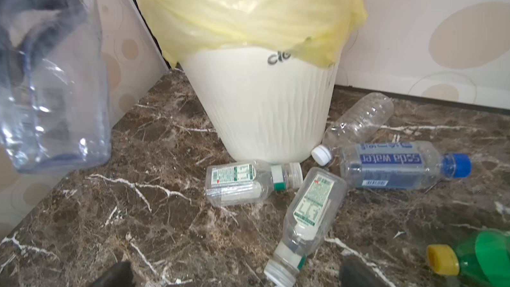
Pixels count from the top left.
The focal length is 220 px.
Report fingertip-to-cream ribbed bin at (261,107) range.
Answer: 212 millimetres
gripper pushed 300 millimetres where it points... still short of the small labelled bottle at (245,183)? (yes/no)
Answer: no
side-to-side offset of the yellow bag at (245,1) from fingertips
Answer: 10 millimetres to the right
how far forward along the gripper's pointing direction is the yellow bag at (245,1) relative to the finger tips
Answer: 150 millimetres
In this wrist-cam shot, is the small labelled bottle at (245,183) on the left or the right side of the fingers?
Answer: right
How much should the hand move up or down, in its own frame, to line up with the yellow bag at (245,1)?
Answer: 109 millimetres up
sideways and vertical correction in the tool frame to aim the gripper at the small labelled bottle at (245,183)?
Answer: 19 millimetres to the right, 115 millimetres down
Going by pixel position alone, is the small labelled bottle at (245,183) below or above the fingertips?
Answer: above
